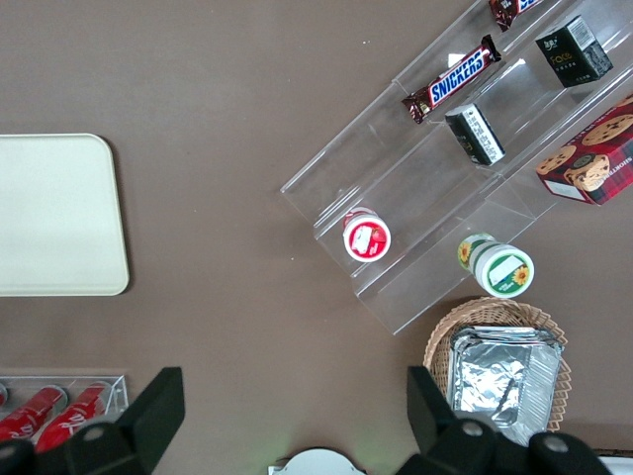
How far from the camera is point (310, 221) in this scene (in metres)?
0.619

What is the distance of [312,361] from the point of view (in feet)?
2.237

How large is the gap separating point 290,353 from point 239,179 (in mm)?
309

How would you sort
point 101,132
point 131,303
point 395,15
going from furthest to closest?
point 131,303 > point 101,132 > point 395,15

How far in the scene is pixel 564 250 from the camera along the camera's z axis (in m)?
0.630

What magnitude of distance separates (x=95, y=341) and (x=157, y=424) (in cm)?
67.0

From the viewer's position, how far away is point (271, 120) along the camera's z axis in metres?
0.580

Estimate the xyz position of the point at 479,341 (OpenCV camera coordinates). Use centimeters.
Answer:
(23.4, 16.0, 58.9)

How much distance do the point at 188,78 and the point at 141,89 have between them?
71 millimetres

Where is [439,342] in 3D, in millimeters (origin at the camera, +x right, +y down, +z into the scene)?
(192, 178, 646)

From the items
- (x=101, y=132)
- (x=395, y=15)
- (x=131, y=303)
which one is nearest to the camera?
(x=395, y=15)

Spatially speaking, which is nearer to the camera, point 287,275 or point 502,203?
point 502,203

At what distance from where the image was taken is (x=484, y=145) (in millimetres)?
440

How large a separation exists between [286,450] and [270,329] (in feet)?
0.814

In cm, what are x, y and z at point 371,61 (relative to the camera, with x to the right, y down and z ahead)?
(6.9, -24.5, 55.8)

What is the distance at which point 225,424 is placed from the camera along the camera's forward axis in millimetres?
718

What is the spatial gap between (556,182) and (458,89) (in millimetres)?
170

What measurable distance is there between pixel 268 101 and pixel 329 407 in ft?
1.733

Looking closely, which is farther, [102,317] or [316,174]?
[102,317]

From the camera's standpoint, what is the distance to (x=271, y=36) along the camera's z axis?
0.550 meters

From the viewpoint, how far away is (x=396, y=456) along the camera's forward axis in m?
0.734

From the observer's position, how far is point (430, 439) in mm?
111

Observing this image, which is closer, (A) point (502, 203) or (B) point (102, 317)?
(A) point (502, 203)
